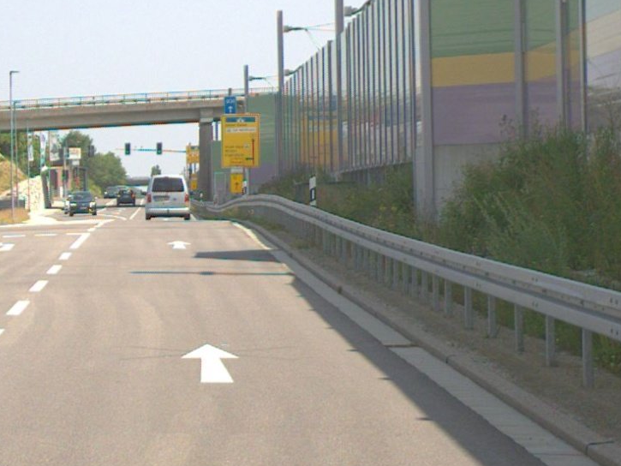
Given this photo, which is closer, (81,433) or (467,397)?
(81,433)

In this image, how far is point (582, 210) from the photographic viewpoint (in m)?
32.4

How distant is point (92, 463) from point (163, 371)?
7.10 m

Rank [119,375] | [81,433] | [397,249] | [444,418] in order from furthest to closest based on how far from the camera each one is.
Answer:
1. [397,249]
2. [119,375]
3. [444,418]
4. [81,433]

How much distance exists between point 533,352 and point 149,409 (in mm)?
6104

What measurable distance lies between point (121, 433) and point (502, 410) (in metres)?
3.19

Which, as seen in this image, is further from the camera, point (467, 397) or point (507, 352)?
point (507, 352)

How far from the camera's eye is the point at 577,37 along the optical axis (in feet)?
165

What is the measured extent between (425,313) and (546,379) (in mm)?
9850

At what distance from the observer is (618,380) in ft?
68.3

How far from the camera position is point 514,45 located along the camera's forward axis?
164 ft

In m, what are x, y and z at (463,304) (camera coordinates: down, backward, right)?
(0.77, -32.16, 1.67)

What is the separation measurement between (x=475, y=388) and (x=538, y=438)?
383 cm

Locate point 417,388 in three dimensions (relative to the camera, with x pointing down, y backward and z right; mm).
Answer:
(1131, -21624, 784)

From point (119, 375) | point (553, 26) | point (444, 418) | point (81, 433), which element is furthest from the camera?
point (553, 26)

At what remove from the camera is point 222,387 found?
70.6ft

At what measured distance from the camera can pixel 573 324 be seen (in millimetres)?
25649

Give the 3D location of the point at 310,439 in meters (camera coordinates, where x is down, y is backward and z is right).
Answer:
(1.22, -17.60, 0.00)

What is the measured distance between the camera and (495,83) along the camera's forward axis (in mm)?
50518

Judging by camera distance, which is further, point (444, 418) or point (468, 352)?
point (468, 352)

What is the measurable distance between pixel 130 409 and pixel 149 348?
6925 millimetres

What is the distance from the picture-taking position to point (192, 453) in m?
16.7

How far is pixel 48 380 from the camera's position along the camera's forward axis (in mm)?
22284
